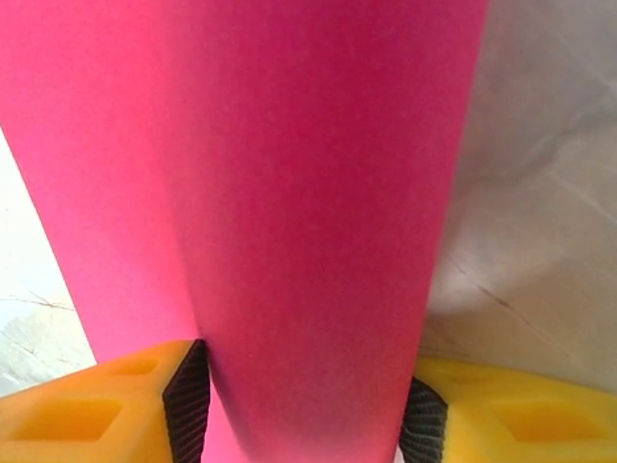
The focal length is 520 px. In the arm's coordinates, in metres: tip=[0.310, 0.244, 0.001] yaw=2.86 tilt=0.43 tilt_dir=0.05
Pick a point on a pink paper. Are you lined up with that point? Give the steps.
Pink paper: at (223, 42)
Spot straight below the gripper: (307, 365)
Offset right in the image ~ -0.005 m
Offset up in the image ~ 0.062 m
Image right, in the arm's axes = (cos(yaw), sin(yaw)) = (cos(2.86), sin(2.86)) = (-0.961, 0.278)
Image up, in the arm's axes = (-sin(yaw), cos(yaw)) = (-0.278, -0.961)
Move = offset right * image right + offset up * image up = -0.005 * (-0.961, 0.278) + 0.062 * (-0.278, -0.961) = (-0.012, -0.061) m
Goal = tip + move = (0.310, 0.244) + (-0.012, -0.061) = (0.298, 0.183) m
Length of the move = sqrt((-0.012)**2 + (-0.061)**2) = 0.062 m
Lined up (within 0.02 m)? 0.062 >= 0.02, so no
